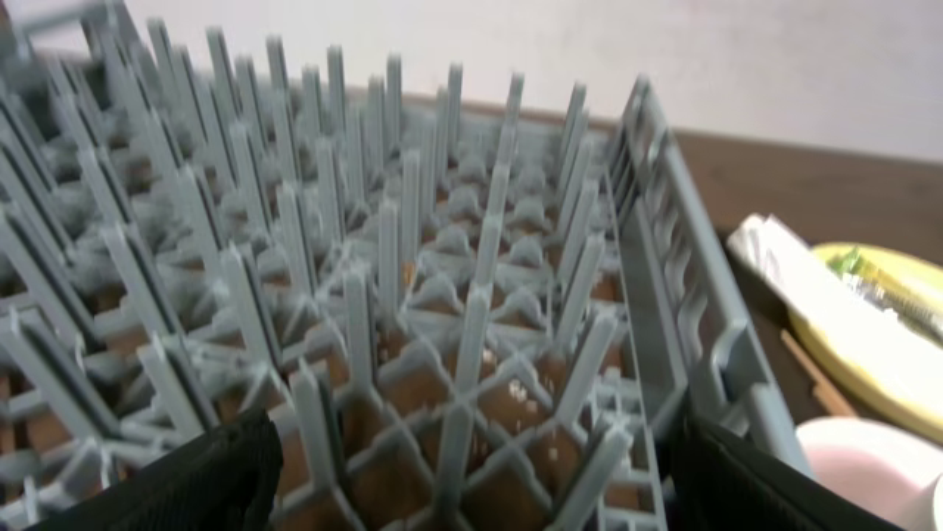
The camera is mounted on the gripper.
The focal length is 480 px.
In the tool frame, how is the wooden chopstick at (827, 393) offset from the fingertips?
right 21.5 cm / down 12.5 cm / forward 15.6 cm

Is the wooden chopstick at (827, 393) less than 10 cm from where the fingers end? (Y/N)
N

